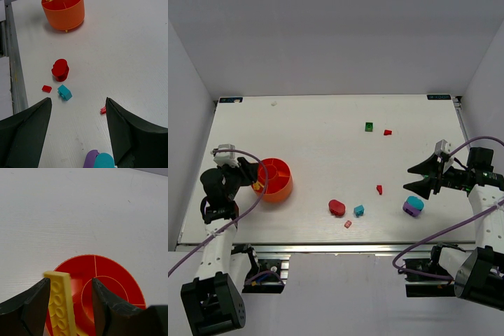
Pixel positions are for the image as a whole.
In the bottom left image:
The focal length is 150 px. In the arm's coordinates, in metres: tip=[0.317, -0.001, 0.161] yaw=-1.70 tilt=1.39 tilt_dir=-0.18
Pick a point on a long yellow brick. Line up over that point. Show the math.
Long yellow brick: pixel (61, 313)
Going straight down, the gripper lands at: (70, 280)
Gap right in the image ≈ -0.003 m
Gap up in the image ≈ -0.028 m
Image right, in the arm's axes = (cos(yaw), sin(yaw)) = (cos(-1.70), sin(-1.70)) = (-0.129, -0.992)
Image up, in the arm's axes = (-sin(yaw), cos(yaw)) = (0.992, -0.129)
Move = gap right × image right + gap up × image up = -0.003 × (-0.129, -0.992) + (-0.028) × (0.992, -0.129) = (-0.027, 0.007) m
New position = tip + move = (0.317, -0.001) + (-0.027, 0.007) = (0.290, 0.006) m
Length of the move = √((-0.027)² + 0.007²) = 0.028 m
Lined up before moving (within 0.02 m)? 0.028 ≥ 0.02, so no
